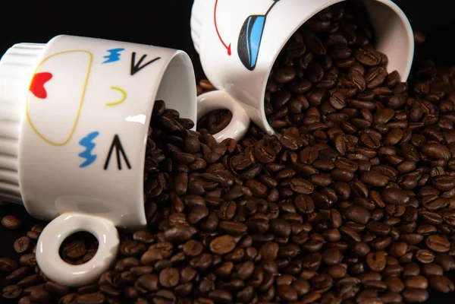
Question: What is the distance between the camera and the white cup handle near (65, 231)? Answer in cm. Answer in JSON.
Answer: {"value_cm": 43.6}

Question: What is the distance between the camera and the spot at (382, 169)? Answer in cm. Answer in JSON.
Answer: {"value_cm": 47.7}

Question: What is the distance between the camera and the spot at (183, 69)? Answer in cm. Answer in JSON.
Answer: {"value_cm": 48.8}

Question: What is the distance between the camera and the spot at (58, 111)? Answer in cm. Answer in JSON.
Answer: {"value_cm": 42.0}

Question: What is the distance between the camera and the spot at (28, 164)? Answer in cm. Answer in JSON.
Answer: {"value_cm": 42.6}

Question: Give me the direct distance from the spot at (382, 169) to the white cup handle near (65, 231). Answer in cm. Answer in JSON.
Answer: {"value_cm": 15.7}

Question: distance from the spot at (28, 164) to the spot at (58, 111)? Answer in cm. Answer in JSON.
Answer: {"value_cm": 2.8}

